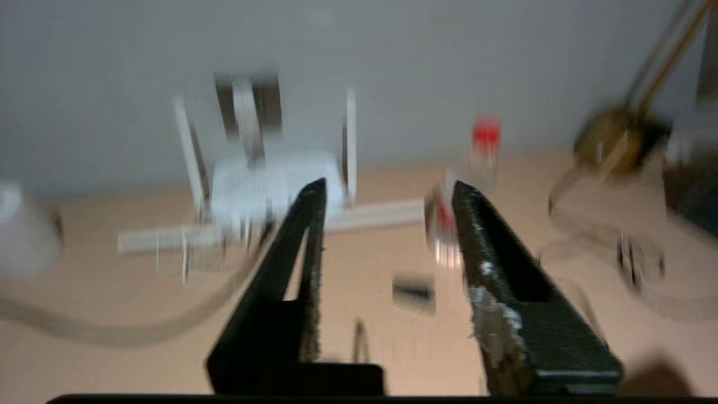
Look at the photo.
- Does the gap between the lens and pixel column 27, row 375 exceed 900 mm?
- no
- Relative to pixel column 93, row 44, how far back does pixel column 314, row 150 sit (millimetres)? Answer in a sentence.
- Pixel column 314, row 150 sits deeper in the scene than pixel column 93, row 44, by 193 mm.
- From the camera's point of view, which is nearer: pixel column 657, row 357 or pixel column 124, row 269? Answer in a sentence.
- Looking at pixel column 657, row 357 and pixel column 124, row 269, what sits nearer the lens is pixel column 657, row 357.
- Estimate how far from the lens pixel column 268, row 28 is. Measure in millimetres. Answer in a sentence.
- In camera coordinates, pixel column 268, row 28 has a depth of 517 mm.
- In this image, is pixel column 364, row 65 over 900 mm away from the camera?
- no
- Any idea how far pixel column 364, row 65 is from pixel column 314, row 150 (millimetres)? Answer in a sentence.
- Taking depth into account, pixel column 364, row 65 and pixel column 314, row 150 are 186 mm apart.
